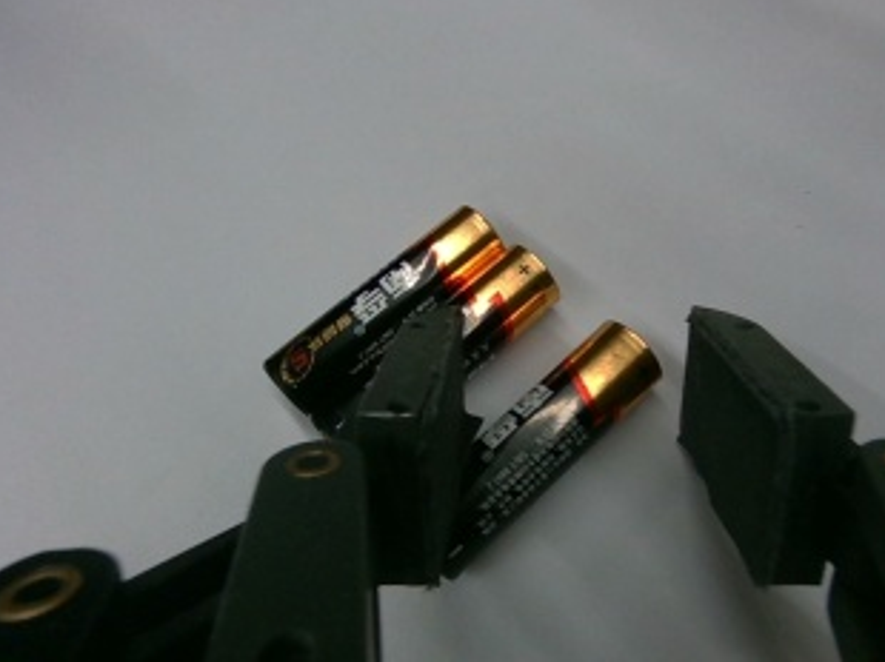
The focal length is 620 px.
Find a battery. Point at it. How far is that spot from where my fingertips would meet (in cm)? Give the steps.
Where the fingertips would meet: at (573, 355), depth ≈ 11.2 cm
Battery: at (540, 438), depth ≈ 10.5 cm
Ahead = object depth - fingertip depth = 10.5 - 11.2 = -0.7 cm
Right of the fingertips ≈ -0.6 cm
Down from the fingertips ≈ 1.4 cm
Straight-line distance = √(ahead² + right² + down²) = √((-0.7)² + (-0.6)² + 1.4²) = 1.7 cm
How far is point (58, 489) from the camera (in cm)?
11.8
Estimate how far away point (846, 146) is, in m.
0.133
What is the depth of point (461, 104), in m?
0.153
